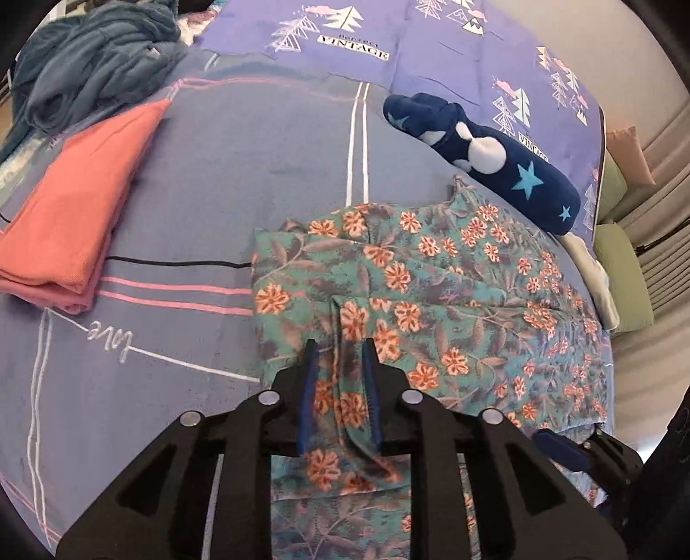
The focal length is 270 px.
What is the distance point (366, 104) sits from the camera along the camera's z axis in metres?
0.32

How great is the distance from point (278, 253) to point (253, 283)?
0.02m

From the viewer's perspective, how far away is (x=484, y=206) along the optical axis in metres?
0.23

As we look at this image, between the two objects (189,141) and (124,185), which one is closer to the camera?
(124,185)

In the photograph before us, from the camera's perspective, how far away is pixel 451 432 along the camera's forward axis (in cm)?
6.1

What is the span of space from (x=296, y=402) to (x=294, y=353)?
1.89 inches

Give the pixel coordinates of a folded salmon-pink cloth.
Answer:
(73, 215)

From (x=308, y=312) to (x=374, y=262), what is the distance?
5.3 cm

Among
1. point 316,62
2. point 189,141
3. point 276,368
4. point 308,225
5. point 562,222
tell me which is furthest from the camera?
point 316,62

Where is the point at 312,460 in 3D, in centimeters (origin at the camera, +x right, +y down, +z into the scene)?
(-1.4, 8.8, 10.7)

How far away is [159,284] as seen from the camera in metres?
0.17

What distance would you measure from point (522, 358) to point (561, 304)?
5.10 inches

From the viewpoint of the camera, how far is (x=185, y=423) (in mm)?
60

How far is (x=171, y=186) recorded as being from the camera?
0.21 metres

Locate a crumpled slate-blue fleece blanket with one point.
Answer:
[91, 60]

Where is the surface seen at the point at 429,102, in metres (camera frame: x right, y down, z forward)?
(0.124, -0.248, 0.295)

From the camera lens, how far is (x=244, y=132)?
0.24 meters

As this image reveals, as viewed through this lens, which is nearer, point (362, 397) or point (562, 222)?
point (362, 397)

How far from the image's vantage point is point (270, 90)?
11.41 inches
